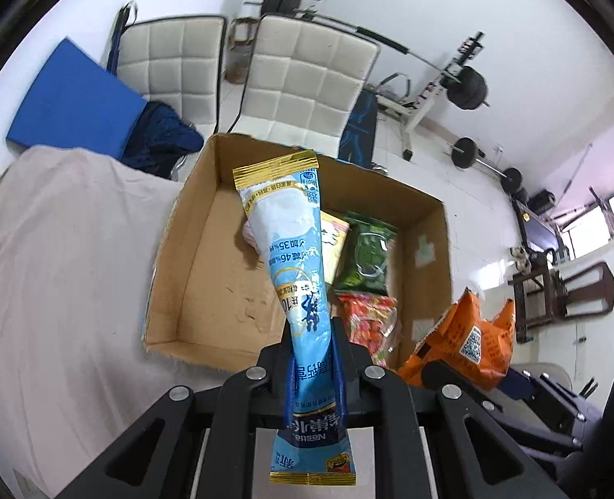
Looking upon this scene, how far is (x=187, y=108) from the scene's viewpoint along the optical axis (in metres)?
0.706

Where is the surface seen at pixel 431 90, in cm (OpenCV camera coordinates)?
(85.9, -112.0, 134.1)

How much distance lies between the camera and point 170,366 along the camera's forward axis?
10.10 inches

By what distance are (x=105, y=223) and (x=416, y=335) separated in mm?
486

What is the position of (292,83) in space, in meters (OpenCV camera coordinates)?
(-0.051, -0.558, 0.717)

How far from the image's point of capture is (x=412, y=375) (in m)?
0.124

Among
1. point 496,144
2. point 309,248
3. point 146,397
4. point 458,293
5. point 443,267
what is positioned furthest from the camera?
point 496,144

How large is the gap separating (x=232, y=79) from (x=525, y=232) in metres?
2.844

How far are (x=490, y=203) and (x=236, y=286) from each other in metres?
2.317

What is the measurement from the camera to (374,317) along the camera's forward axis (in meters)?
0.313

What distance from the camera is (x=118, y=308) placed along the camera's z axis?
0.259 metres

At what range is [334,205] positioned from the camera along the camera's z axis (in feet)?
1.231

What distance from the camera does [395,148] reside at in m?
1.619

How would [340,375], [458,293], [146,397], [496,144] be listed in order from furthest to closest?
[496,144], [458,293], [146,397], [340,375]

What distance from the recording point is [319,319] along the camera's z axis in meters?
0.093

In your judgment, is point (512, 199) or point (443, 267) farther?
point (512, 199)

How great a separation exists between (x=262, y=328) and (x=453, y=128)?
2.339 meters

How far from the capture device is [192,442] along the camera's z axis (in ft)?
0.168

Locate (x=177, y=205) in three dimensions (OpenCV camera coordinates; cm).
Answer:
(-12.6, -4.4, 22.2)

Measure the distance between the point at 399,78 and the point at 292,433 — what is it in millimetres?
2058

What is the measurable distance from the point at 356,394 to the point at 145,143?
32.84 inches

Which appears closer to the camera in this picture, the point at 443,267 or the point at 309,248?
the point at 309,248

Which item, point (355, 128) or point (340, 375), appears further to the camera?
point (355, 128)
